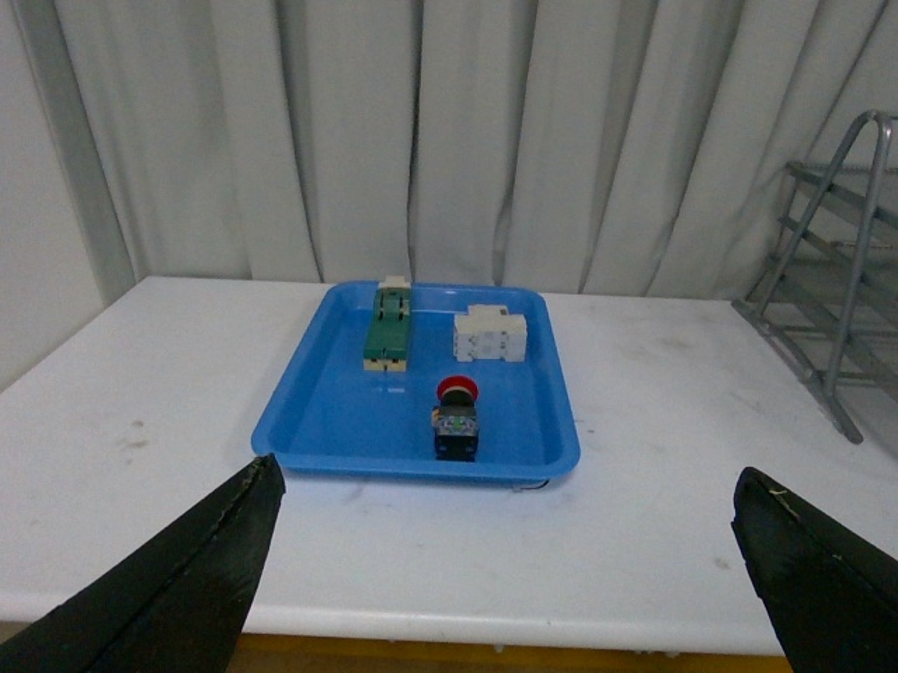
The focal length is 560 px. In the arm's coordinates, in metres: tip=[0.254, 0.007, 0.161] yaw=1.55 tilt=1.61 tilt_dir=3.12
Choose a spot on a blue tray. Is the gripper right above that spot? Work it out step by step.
Blue tray: pixel (352, 407)
Going straight down, the gripper lands: below the picture
Gap right in the picture ~ -0.089 m
Gap up in the picture ~ 0.359 m
Picture right, in the arm's axes = (cos(yaw), sin(yaw)) = (cos(1.55), sin(1.55)) = (0.021, 1.000)
Picture up, in the arm's axes = (-sin(yaw), cos(yaw)) = (-1.000, 0.021)
Move = gap right * picture right + gap up * picture up = -0.089 * (0.021, 1.000) + 0.359 * (-1.000, 0.021) = (-0.361, -0.081) m
Goal = tip + move = (0.254, 0.007) + (-0.361, -0.081) = (-0.107, -0.074) m
Distance to move = sqrt((-0.361)**2 + (-0.081)**2) = 0.370 m
Lined up (within 0.02 m)? 0.370 >= 0.02, so no
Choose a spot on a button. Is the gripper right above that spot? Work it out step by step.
Button: pixel (456, 417)
Going straight down, the gripper lands: below the picture
Gap right in the picture ~ 0.006 m
Gap up in the picture ~ 0.305 m
Picture right, in the arm's axes = (cos(yaw), sin(yaw)) = (cos(1.55), sin(1.55)) = (0.021, 1.000)
Picture up, in the arm's axes = (-sin(yaw), cos(yaw)) = (-1.000, 0.021)
Move = gap right * picture right + gap up * picture up = 0.006 * (0.021, 1.000) + 0.305 * (-1.000, 0.021) = (-0.305, 0.012) m
Goal = tip + move = (0.254, 0.007) + (-0.305, 0.012) = (-0.051, 0.019) m
Distance to move = sqrt((-0.305)**2 + 0.012**2) = 0.305 m
Lined up (within 0.02 m)? 0.305 >= 0.02, so no
